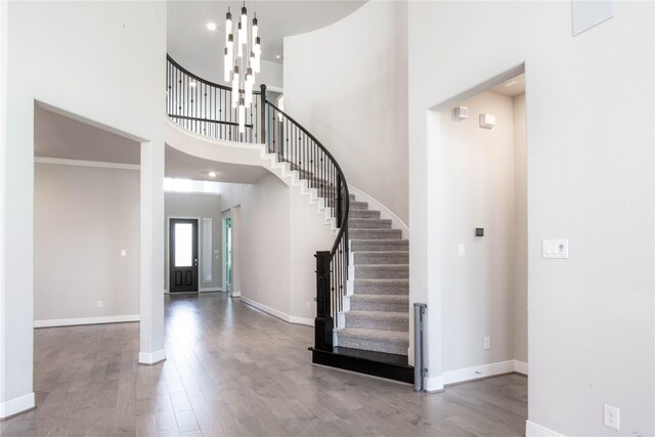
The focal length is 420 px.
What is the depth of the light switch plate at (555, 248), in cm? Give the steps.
Endpoints: (541, 248), (569, 248)
Actual size ≈ 16.7 cm
Apparent size = 569 − 541 = 28 px
Distance = focal length × actual size / apparent size = 420 × 16.7 / 28 = 250.5 cm
